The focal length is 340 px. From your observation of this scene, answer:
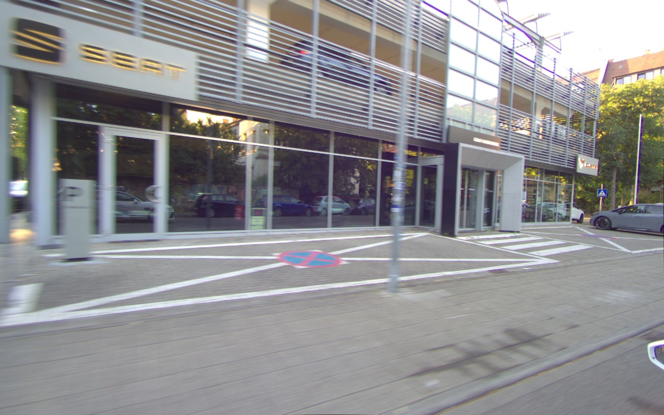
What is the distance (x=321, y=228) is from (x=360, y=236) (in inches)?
53.9

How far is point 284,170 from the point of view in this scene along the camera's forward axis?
29.7 meters

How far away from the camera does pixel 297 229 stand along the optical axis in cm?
1035

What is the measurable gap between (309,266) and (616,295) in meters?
5.43

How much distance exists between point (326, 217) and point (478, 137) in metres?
7.16

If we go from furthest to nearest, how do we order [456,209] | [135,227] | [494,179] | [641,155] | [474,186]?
[641,155]
[494,179]
[474,186]
[456,209]
[135,227]

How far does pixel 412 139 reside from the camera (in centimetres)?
1307

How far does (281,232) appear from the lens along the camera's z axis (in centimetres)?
990

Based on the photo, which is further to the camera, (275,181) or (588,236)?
(275,181)

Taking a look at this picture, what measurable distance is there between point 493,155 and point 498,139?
2.85 meters

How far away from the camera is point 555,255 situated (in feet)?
30.6

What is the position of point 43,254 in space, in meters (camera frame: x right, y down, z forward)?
(-5.21, 0.76, 6.10)

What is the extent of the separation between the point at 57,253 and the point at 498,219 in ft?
47.3

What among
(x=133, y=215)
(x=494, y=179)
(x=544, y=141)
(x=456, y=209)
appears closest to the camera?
(x=133, y=215)

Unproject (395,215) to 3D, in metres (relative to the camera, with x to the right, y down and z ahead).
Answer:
(0.94, 0.09, 5.32)

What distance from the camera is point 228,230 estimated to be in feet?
29.8

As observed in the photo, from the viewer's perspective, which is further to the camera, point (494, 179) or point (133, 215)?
point (494, 179)

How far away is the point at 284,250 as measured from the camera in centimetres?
759

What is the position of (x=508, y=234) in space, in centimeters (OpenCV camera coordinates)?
(660, 89, 1290)

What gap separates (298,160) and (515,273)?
2337cm

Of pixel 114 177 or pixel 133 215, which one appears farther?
pixel 133 215

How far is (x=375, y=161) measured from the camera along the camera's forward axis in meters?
12.0

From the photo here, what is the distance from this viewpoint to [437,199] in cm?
1259
